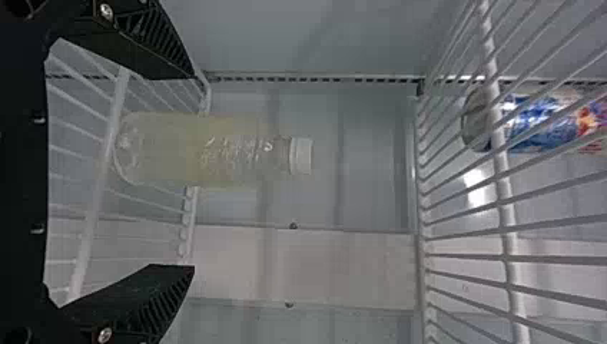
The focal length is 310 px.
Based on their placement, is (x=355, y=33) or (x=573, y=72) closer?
(x=573, y=72)

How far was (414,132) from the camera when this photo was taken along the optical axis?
38.7 cm

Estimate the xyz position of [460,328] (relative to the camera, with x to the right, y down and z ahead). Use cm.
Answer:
(17.2, 17.9, 34.9)

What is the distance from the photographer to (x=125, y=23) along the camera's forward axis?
115 mm

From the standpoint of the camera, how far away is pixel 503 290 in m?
0.342

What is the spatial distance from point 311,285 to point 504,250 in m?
0.220

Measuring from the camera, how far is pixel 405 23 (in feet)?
0.980

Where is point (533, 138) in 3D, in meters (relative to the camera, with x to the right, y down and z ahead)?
(0.164, -0.024, 0.225)

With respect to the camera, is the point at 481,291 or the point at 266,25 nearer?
the point at 266,25

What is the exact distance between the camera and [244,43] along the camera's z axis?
0.339 metres

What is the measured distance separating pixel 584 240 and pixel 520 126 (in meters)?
0.252

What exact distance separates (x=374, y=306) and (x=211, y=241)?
20.5cm

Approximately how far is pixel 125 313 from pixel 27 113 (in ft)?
0.245

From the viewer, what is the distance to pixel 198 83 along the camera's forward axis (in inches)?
15.95

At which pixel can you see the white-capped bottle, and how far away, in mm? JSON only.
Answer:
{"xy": [215, 151], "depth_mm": 229}

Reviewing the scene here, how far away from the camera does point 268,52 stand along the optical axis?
1.155ft

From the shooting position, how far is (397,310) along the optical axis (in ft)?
1.159

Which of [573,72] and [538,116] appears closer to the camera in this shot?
[573,72]
